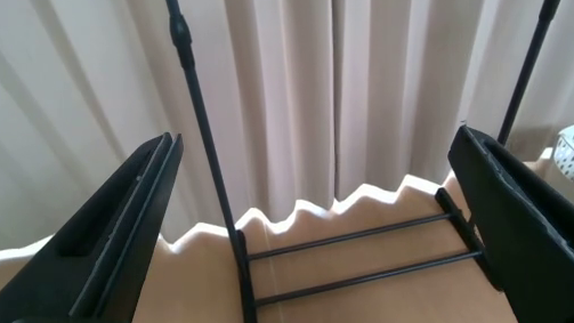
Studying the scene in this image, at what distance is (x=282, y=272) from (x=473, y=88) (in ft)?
2.828

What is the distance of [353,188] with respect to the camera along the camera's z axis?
4.542 ft

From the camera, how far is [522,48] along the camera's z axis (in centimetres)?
111.2

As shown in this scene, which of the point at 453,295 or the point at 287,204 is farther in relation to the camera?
the point at 287,204

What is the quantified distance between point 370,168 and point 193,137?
64.6 cm

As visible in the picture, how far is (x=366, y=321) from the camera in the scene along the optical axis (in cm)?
108.9

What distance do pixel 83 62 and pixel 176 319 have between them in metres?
0.771

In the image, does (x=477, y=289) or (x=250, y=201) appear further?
(x=250, y=201)

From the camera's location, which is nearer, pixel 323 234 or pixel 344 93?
pixel 344 93

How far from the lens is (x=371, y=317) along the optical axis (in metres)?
1.094

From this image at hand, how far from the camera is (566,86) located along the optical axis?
1.233 m

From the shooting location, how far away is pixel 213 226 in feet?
4.477

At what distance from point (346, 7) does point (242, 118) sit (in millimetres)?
413

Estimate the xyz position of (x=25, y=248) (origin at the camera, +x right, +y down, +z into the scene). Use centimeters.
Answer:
(-94.4, 31.3, 134.1)

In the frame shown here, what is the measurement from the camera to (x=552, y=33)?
1.105 m

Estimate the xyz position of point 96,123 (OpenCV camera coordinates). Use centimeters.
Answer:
(-51.9, -10.3, 101.4)

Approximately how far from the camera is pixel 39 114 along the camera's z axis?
3.204 ft

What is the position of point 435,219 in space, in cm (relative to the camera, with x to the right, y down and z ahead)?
(52.1, 20.4, 131.6)

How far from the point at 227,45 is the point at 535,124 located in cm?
113.8

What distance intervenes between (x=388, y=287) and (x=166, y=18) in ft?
3.215

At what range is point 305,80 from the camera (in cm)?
104.4
